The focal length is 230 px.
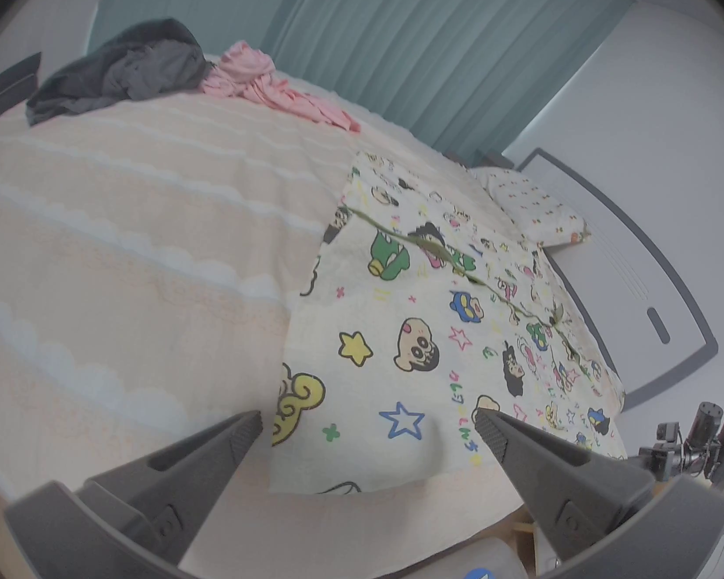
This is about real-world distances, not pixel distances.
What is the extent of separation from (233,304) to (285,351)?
0.125ft

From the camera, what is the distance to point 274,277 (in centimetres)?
13.5

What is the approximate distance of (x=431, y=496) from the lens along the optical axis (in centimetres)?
9.4

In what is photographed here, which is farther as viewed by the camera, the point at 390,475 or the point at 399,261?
the point at 399,261

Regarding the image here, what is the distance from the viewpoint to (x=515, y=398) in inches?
6.71

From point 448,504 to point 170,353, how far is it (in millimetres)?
171

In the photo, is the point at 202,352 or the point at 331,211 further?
the point at 331,211

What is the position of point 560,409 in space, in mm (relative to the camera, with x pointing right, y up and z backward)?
(256, -151, -206)

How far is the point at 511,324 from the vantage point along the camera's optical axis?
255 millimetres

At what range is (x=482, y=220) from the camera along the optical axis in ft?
1.705

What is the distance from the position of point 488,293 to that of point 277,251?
0.806 feet

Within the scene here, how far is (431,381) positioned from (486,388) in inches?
2.42

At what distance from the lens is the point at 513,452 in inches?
2.20

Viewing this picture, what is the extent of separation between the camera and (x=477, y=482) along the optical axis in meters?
0.109

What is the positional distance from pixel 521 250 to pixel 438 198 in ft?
0.846

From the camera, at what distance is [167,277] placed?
0.100 metres

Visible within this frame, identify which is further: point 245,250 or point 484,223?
point 484,223

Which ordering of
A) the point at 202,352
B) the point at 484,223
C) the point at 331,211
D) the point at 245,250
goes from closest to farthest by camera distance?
1. the point at 202,352
2. the point at 245,250
3. the point at 331,211
4. the point at 484,223

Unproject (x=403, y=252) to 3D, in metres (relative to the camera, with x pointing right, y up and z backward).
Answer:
(0.032, 0.029, -0.174)

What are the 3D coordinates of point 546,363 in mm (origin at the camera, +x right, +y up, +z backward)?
(265, -102, -257)

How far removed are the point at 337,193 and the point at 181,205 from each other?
0.149m

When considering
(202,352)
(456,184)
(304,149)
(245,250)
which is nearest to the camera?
(202,352)

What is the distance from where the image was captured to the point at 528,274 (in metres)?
0.416
